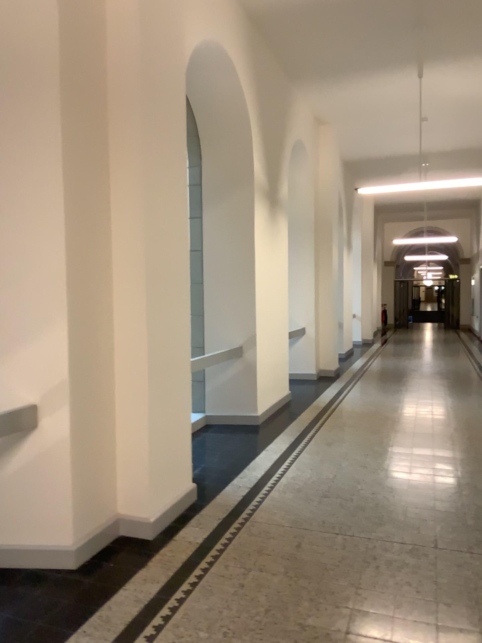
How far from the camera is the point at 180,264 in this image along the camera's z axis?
12.4ft

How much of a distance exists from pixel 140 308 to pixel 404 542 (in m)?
2.21

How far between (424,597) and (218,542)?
1255 millimetres

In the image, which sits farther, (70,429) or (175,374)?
(175,374)

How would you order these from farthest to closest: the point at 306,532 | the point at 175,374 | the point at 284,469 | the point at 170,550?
the point at 284,469
the point at 175,374
the point at 306,532
the point at 170,550

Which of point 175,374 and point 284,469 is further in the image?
point 284,469

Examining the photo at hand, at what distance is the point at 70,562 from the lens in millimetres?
3094

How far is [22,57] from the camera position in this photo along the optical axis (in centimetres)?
298

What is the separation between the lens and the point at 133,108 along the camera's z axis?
3334 mm

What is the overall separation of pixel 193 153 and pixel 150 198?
0.79 metres

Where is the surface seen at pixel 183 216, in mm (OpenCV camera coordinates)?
(-428, -755, 3891)

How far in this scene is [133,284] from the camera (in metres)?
3.40

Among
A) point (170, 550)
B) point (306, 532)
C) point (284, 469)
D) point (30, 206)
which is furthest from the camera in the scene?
point (284, 469)

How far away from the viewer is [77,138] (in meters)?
3.15

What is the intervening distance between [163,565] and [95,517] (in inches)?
21.4

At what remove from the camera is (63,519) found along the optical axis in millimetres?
3107

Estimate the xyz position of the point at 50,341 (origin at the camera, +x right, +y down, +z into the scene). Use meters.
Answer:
(-1.10, 0.13, 3.07)

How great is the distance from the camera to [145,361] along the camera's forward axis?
341 cm

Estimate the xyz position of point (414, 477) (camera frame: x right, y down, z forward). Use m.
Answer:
(1.45, 1.32, 4.48)

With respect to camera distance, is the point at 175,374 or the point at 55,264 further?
the point at 175,374

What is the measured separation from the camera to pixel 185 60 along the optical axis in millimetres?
3959

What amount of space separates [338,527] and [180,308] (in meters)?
1.84

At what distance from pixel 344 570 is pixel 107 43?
3443 millimetres
